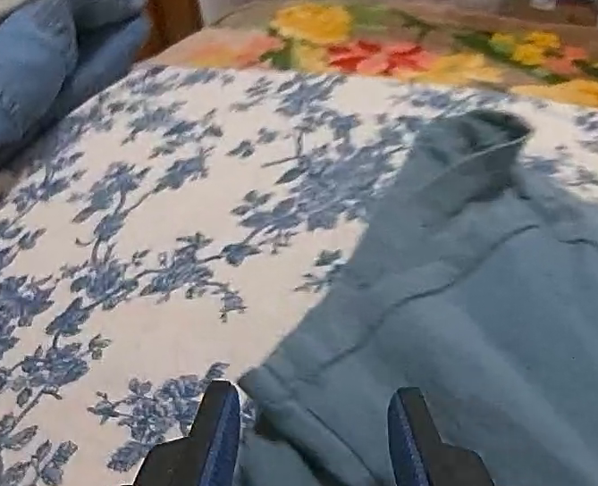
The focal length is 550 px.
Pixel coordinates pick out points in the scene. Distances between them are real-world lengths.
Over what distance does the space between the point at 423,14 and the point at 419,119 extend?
1093 millimetres

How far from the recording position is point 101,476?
0.560 feet

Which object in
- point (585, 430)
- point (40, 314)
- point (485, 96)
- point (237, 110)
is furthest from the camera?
point (237, 110)

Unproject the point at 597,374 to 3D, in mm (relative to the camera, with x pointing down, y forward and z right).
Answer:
(44, 164, 101)

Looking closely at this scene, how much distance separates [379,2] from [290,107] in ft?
3.74

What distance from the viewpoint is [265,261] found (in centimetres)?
24.7

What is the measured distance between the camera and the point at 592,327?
180 mm

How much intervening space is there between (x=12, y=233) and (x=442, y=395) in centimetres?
25.7

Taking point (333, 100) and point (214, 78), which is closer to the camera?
point (333, 100)

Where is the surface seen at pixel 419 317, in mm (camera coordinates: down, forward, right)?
(25, 181, 41)

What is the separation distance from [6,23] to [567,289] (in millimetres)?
373

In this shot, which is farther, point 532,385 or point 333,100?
point 333,100

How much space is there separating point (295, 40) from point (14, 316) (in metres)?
1.11

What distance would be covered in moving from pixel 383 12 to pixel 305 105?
106.9cm

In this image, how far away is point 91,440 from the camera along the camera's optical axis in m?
0.18

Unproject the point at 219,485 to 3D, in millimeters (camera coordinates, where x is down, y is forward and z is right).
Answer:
(44, 92, -15)

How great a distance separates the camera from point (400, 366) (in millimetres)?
169

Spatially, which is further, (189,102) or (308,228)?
(189,102)

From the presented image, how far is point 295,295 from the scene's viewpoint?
0.746 ft

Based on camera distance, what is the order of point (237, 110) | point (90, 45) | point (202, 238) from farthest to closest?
point (90, 45), point (237, 110), point (202, 238)

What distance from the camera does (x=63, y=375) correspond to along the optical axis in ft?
0.68

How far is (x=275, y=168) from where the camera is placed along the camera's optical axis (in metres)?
0.30

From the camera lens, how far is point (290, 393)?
0.529 feet
